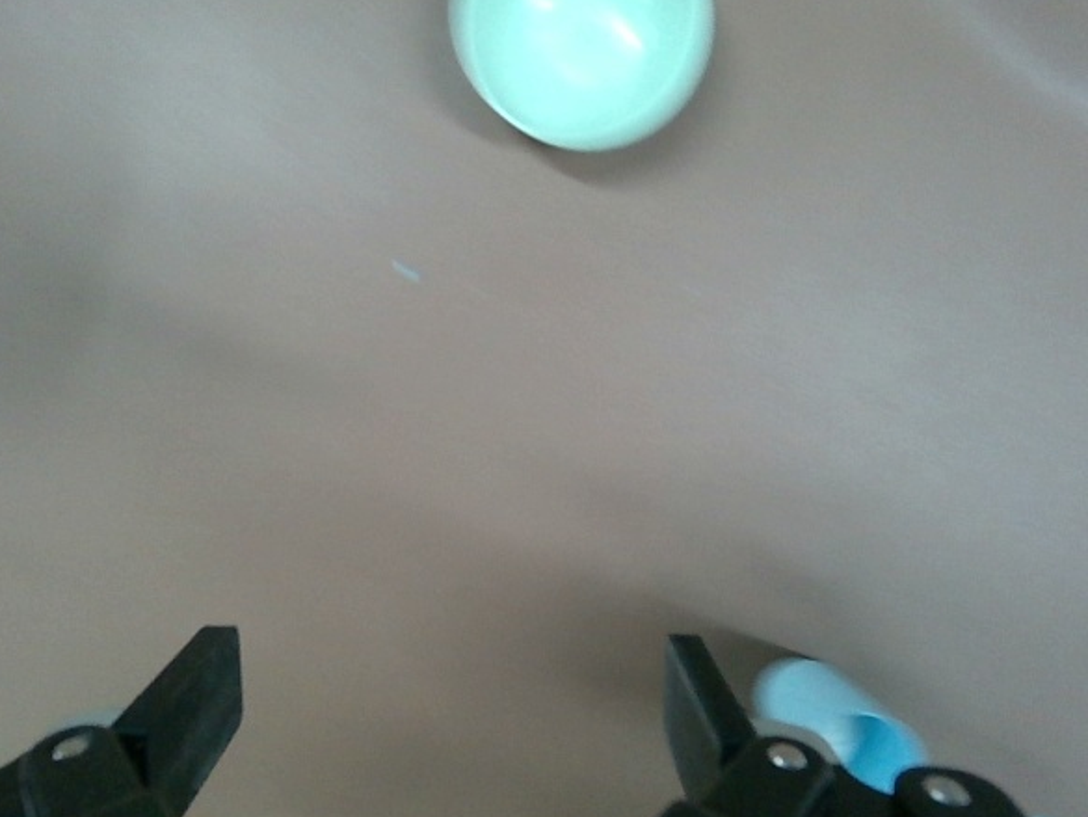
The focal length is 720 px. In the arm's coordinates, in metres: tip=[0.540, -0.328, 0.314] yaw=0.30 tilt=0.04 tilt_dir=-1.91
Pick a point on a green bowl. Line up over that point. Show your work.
Green bowl: pixel (581, 41)
Spot straight below the gripper: (494, 437)
Gap right in the image ~ 0.059 m
Gap up in the image ~ 0.244 m
Image right, in the arm's axes = (cos(yaw), sin(yaw)) = (cos(0.30), sin(0.30)) = (0.955, 0.296)
Image up, in the arm's axes = (-sin(yaw), cos(yaw)) = (-0.296, 0.955)
Move = gap right * image right + gap up * image up = 0.059 * (0.955, 0.296) + 0.244 * (-0.296, 0.955) = (-0.016, 0.250) m
Target = tip + move = (0.540, -0.328) + (-0.016, 0.250) = (0.524, -0.078) m
Length of the move = sqrt((-0.016)**2 + 0.250**2) = 0.251 m
Lined up before the move (within 0.02 m)? 0.251 >= 0.02, so no
